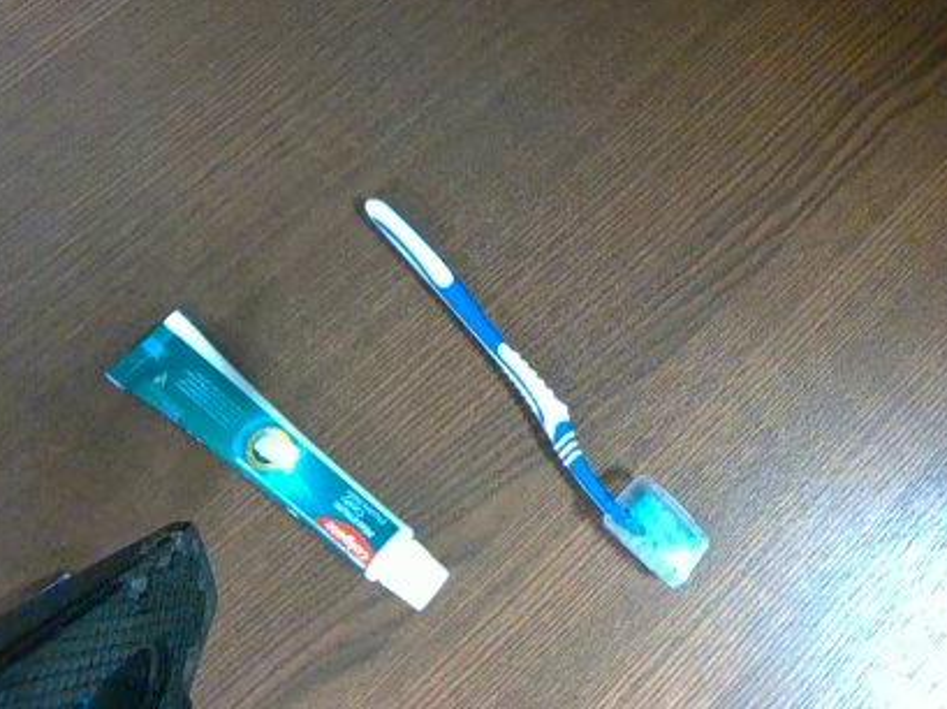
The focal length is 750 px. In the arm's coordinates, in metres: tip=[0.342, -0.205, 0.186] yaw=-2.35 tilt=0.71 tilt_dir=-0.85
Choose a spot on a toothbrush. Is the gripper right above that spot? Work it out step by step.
Toothbrush: pixel (647, 520)
Spot straight below the gripper: (542, 523)
Offset right in the picture ~ 0.037 m
Offset up in the picture ~ 0.001 m
Picture right, in the arm's axes = (cos(yaw), sin(yaw)) = (cos(-2.35), sin(-2.35)) = (-0.703, -0.711)
Picture up, in the arm's axes = (-sin(yaw), cos(yaw)) = (0.711, -0.703)
Move = offset right * picture right + offset up * picture up = 0.037 * (-0.703, -0.711) + 0.001 * (0.711, -0.703) = (-0.025, -0.027) m
New position = tip + move = (0.342, -0.205) + (-0.025, -0.027) = (0.317, -0.232) m
Length of the move = sqrt((-0.025)**2 + (-0.027)**2) = 0.037 m
Lined up (within 0.02 m)? 0.037 >= 0.02, so no
